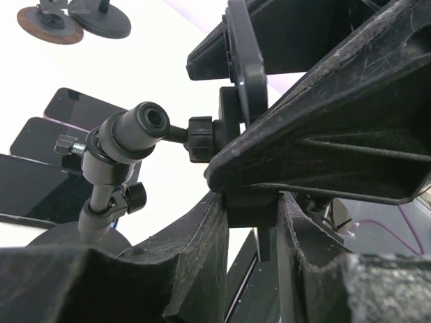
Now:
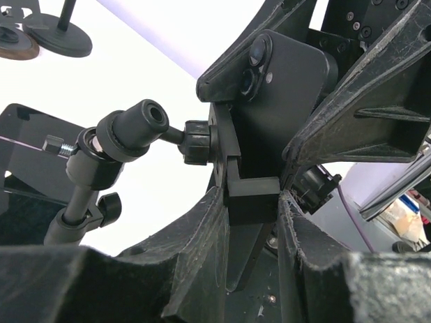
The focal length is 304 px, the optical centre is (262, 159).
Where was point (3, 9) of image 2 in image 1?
out of view
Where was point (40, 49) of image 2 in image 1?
[84, 32]
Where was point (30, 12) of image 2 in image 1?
out of view
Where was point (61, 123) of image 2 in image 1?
[105, 105]
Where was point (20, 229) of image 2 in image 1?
[72, 205]
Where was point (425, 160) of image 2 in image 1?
out of view
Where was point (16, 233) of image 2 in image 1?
[69, 208]
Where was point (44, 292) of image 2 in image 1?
on the gripper
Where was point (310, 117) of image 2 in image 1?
moved
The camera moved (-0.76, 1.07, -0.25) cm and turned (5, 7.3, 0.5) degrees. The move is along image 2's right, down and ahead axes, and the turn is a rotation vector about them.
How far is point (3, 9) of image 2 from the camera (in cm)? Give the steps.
In image 1: out of view, so can't triangulate
Depth ~ 44.3 cm
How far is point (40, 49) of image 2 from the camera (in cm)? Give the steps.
In image 1: (84, 32)
Lens distortion: small
With the camera's turn undone = (84, 32) rotated by (-5, -7.3, -0.5) degrees = (34, 54)
Parallax in x = 34 - 40 = -6 px, too small to triangulate
Depth ~ 52.6 cm
